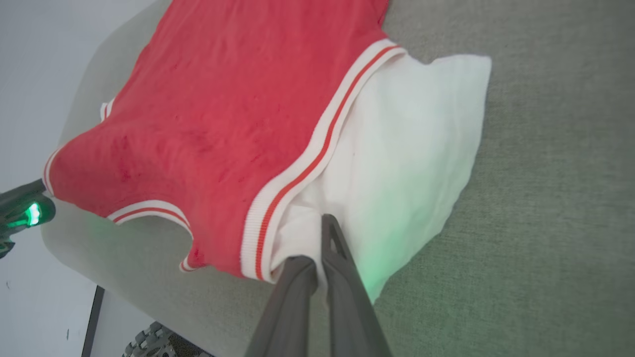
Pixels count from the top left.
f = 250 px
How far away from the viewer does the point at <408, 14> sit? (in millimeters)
Roughly 165 mm
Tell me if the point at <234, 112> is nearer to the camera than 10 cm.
Nope
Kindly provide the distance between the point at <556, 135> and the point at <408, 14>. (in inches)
Roughly 4.6 in
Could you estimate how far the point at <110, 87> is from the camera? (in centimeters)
Roughly 39.5 cm
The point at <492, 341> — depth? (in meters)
Roughly 0.112 m
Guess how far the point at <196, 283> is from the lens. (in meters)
Roughly 0.210 m
